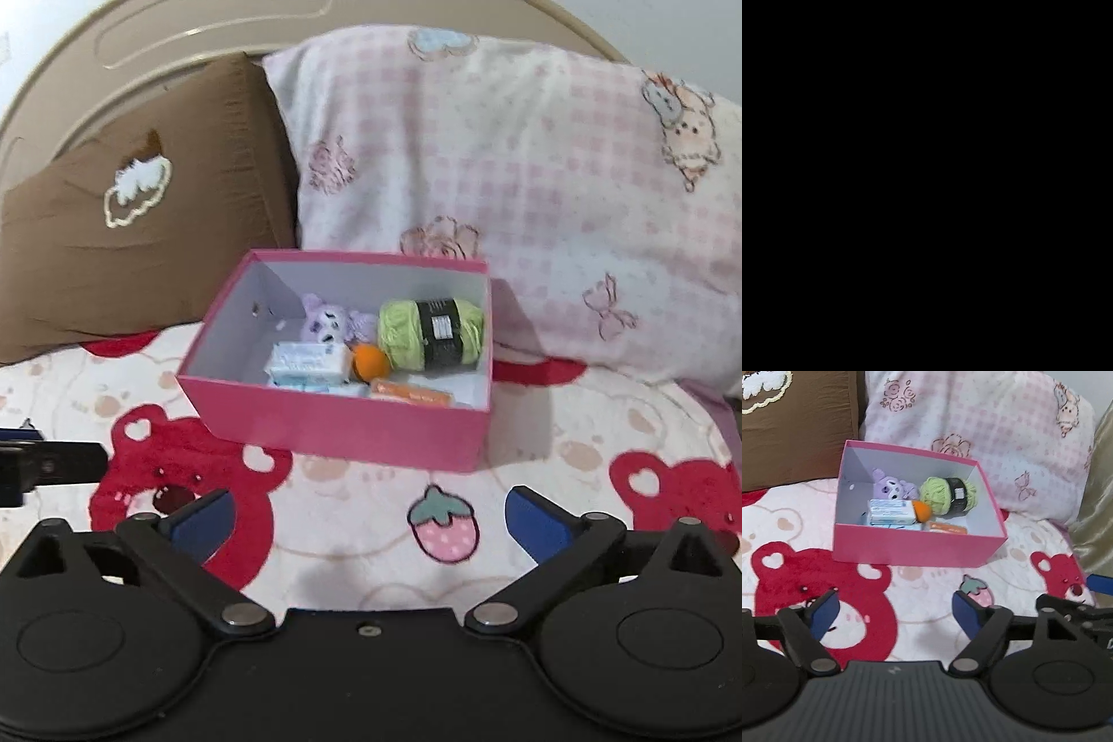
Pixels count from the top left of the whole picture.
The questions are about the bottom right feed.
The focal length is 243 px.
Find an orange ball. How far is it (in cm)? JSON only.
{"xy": [921, 510], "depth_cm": 46.8}
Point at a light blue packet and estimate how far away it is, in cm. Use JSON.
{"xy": [890, 511], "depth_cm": 43.3}
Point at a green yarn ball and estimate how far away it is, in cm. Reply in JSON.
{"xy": [947, 495], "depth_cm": 46.7}
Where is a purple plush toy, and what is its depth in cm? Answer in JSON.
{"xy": [890, 487], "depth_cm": 48.1}
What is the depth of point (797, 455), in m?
0.441
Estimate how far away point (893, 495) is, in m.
0.479
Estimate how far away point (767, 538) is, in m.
0.402
